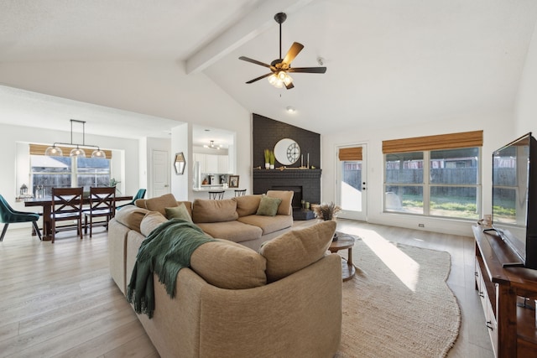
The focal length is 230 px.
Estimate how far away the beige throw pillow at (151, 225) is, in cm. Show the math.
Edge pixels: (140, 232), (163, 215)
Real size ≈ 23.9 cm
Apparent size = √((163 - 140)² + (232 - 215)²) = 29 px
Depth = focal length · real size / apparent size = 230 · 23.9 / 29 = 189.6 cm
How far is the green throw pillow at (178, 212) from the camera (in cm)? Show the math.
Edge pixels: (165, 214), (190, 215)
Real size ≈ 32.3 cm
Apparent size = √((190 - 165)² + (215 - 214)²) = 25 px
Depth = focal length · real size / apparent size = 230 · 32.3 / 25 = 297.2 cm
